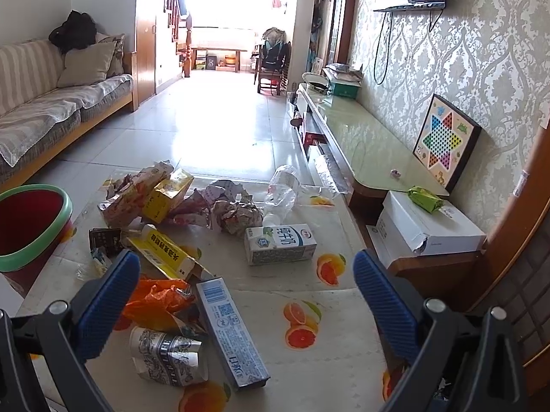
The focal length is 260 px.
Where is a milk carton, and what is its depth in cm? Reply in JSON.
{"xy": [280, 244], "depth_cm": 39.6}
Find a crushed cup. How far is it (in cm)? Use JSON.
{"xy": [168, 354], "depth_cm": 21.9}
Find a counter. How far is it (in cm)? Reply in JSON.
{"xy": [333, 357], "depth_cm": 26.5}
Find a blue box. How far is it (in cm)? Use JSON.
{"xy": [231, 331], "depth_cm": 25.5}
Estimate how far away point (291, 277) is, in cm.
38.5
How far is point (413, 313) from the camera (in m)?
0.063
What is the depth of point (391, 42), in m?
1.209
